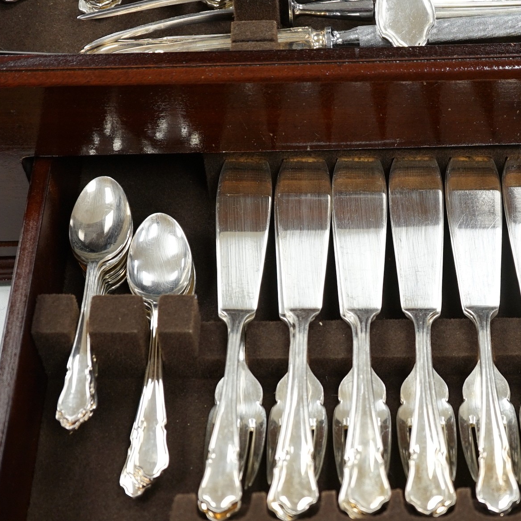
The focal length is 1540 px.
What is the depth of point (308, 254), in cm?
88.8
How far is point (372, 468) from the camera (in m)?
0.794
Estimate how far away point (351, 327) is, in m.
0.860
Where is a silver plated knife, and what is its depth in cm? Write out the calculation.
Location: (237, 311)
Edge pixels: (225, 518), (246, 162)
Size in pixels = √((246 − 225)² + (518 − 162)²) = 357 px
Physical size ≈ 20.0 cm
Distance = focal length × physical size ÷ size in pixels = 1540 × 20.0 ÷ 357 = 86.3 cm
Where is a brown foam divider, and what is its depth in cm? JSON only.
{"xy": [398, 338], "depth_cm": 85.4}
